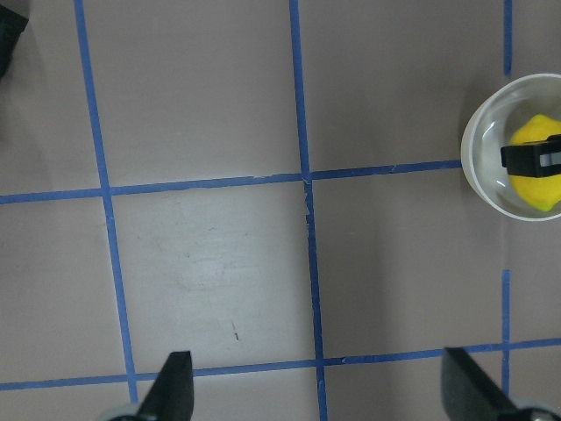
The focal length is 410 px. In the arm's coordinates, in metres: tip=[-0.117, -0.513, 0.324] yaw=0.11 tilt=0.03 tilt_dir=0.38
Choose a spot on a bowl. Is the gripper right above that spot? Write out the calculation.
Bowl: at (530, 96)
Where the gripper would land: (287, 230)
Error right in the image ≈ 0.277 m
Error up in the image ≈ 0.150 m
Image right, in the arm's axes = (cos(yaw), sin(yaw)) = (cos(0.11), sin(0.11)) = (0.994, 0.110)
Image up, in the arm's axes = (-sin(yaw), cos(yaw)) = (-0.110, 0.994)
Move = error right × image right + error up × image up = 0.277 × (0.994, 0.110) + 0.150 × (-0.110, 0.994) = (0.259, 0.180) m
Target = tip + move = (-0.117, -0.513) + (0.259, 0.180) = (0.142, -0.333) m
Distance to move = √(0.259² + 0.180²) = 0.315 m
Lined up (within 0.02 m)? 0.315 ≥ 0.02, so no
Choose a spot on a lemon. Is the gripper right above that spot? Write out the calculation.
Lemon: at (540, 193)
Where the gripper would land: (287, 230)
Error right in the image ≈ 0.268 m
Error up in the image ≈ 0.043 m
Image right, in the arm's axes = (cos(yaw), sin(yaw)) = (cos(0.11), sin(0.11)) = (0.994, 0.110)
Image up, in the arm's axes = (-sin(yaw), cos(yaw)) = (-0.110, 0.994)
Move = error right × image right + error up × image up = 0.268 × (0.994, 0.110) + 0.043 × (-0.110, 0.994) = (0.262, 0.072) m
Target = tip + move = (-0.117, -0.513) + (0.262, 0.072) = (0.145, -0.441) m
Distance to move = √(0.262² + 0.072²) = 0.272 m
Lined up (within 0.02 m)? 0.272 ≥ 0.02, so no
